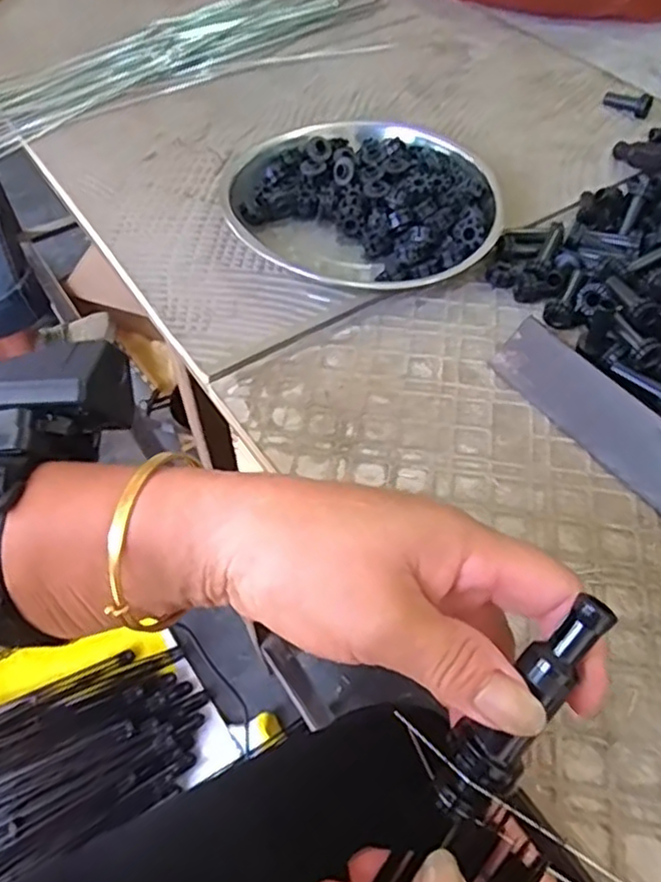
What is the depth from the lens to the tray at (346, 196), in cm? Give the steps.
Edge pixels: (222, 204), (501, 204)
Actual span across the view ≈ 19.5 cm
Apparent span = 501 − 222 = 279 px
Focal length ≈ 670 px
Distance = focal length × actual span / apparent span = 670 × 19.5 / 279 = 46.8 cm
